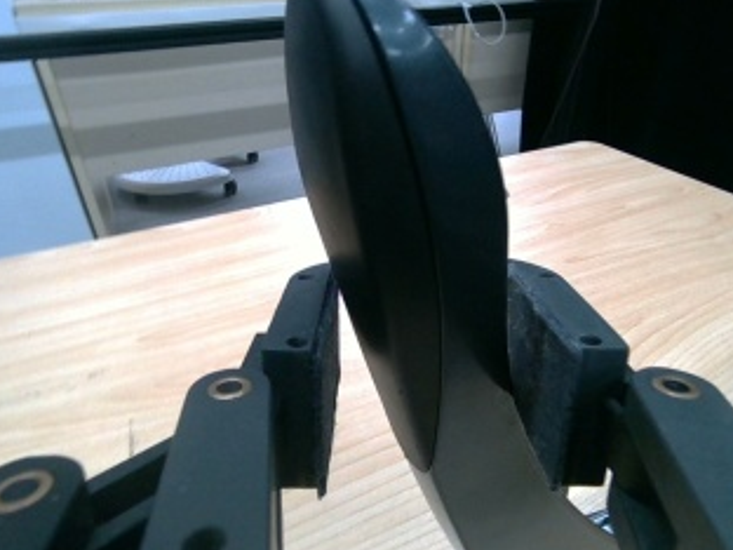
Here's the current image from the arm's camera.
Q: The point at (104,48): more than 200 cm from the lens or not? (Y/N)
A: N
